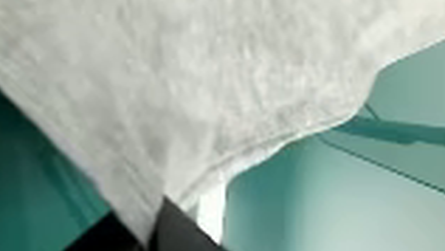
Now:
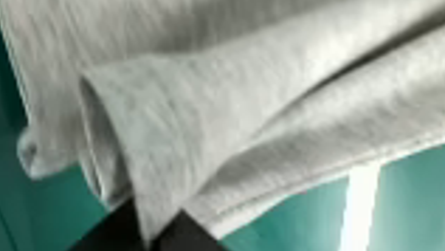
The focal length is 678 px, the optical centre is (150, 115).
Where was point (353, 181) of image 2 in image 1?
out of view
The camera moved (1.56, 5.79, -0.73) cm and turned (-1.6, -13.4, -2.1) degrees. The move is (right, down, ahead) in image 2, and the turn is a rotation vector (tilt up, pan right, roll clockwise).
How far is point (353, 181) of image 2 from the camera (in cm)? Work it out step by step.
Same point in image 1: out of view, so can't triangulate
Estimated depth ≈ 31.6 cm
